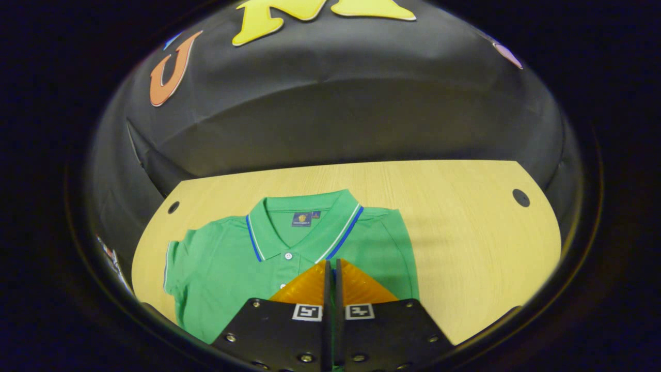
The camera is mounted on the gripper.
Relative to the camera, point (328, 81) sits at a depth of 0.21 m.
The z-distance from the camera to point (398, 191) is 0.24 m.
The depth gap between point (433, 214) and the farther point (209, 153) is 0.14 m.
From point (209, 153) to point (368, 83) it is 0.41 m.
